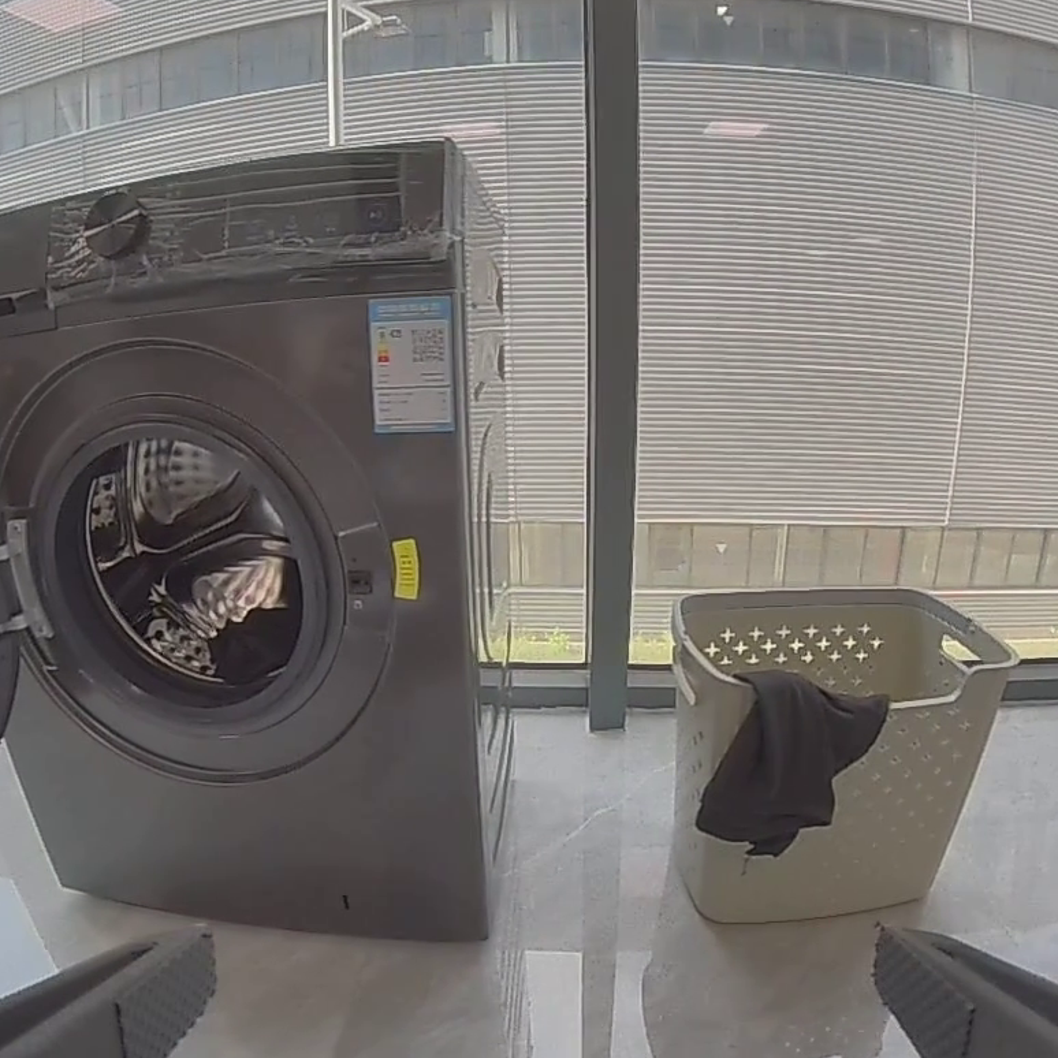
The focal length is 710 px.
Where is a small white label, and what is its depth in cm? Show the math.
Pixel: (410, 334)
Opposite edges: (409, 297), (414, 431)
Size in the image = √((414 - 409)² + (431 - 297)²) = 134 px
True size ≈ 11.0 cm
Depth = focal length · true size / size in the image = 710 · 11.0 / 134 = 58.3 cm
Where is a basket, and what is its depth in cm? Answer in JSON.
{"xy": [857, 640], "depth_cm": 93.7}
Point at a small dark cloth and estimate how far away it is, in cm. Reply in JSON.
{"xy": [803, 734], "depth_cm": 65.4}
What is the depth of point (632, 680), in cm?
132.2
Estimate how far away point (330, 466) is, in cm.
60.4
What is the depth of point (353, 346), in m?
0.563
